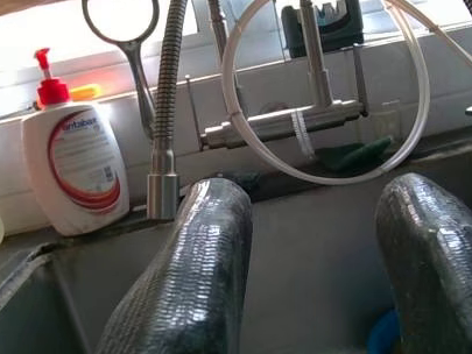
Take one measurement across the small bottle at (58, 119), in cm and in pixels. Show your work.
True span ≈ 18.9 cm
Endpoints: (36, 51), (95, 229)
Span in pixels = √((95 - 36)² + (229 - 51)²) = 188 px
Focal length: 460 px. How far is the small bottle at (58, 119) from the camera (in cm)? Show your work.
Depth = focal length × true span / span in pixels = 460 × 18.9 / 188 = 46.2 cm
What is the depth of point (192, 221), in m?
0.078
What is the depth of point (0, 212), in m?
0.525
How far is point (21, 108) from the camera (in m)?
0.572
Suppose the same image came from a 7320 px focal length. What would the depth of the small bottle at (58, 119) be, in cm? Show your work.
Depth = focal length × true span / span in pixels = 7320 × 18.9 / 188 = 735.9 cm
